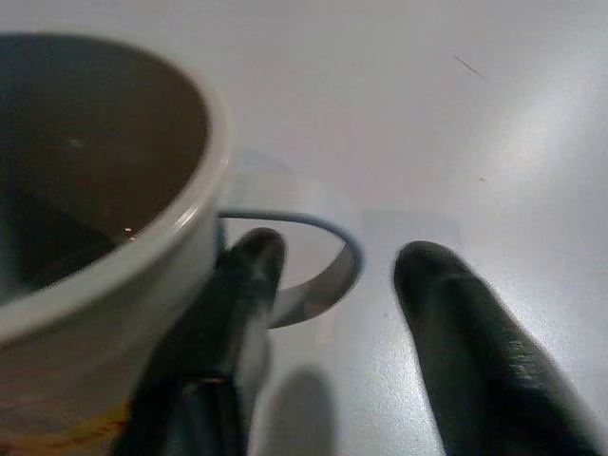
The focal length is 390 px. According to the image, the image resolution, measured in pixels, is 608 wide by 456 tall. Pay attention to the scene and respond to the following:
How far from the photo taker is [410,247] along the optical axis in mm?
96

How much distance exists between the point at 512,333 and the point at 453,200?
118mm

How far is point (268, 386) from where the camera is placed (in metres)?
0.119

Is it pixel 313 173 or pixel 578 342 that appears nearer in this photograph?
pixel 578 342

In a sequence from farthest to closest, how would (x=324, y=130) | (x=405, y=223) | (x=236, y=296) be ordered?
(x=324, y=130), (x=405, y=223), (x=236, y=296)

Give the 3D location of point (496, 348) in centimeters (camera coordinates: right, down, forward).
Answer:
(3.0, 2.0, 6.2)

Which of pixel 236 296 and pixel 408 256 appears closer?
pixel 236 296

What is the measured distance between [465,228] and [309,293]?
77mm

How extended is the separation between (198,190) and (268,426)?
0.253 ft

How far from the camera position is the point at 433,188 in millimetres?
178

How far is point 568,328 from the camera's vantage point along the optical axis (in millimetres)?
140

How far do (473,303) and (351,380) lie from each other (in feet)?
0.207

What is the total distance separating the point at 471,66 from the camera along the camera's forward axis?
0.252 meters

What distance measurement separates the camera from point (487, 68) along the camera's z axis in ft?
0.825

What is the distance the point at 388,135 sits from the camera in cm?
20.1

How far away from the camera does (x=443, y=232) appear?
163 millimetres

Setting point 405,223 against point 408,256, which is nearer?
point 408,256

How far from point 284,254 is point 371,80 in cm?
17.2

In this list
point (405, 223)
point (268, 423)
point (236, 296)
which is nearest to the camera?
point (236, 296)

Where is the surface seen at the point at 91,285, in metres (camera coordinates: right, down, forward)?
(-0.033, 0.009, 0.059)

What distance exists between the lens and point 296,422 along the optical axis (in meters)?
0.114

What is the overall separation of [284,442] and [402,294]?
0.058 meters

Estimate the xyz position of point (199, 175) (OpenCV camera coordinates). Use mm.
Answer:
(-22, -10, 76)
